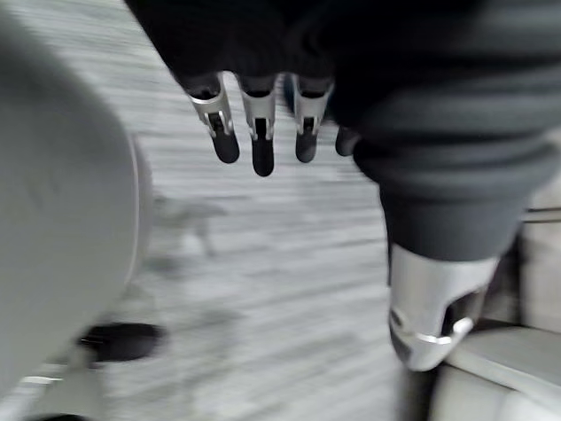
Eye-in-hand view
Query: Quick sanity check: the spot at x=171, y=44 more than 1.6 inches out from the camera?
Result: yes
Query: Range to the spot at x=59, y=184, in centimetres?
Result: approximately 15.2 centimetres
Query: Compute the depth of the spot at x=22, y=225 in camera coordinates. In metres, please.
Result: approximately 0.137 metres
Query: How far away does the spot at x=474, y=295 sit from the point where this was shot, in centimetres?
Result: approximately 6.0 centimetres
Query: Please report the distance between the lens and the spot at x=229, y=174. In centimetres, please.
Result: approximately 58.8 centimetres
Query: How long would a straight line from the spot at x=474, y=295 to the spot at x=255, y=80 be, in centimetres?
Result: approximately 10.6 centimetres
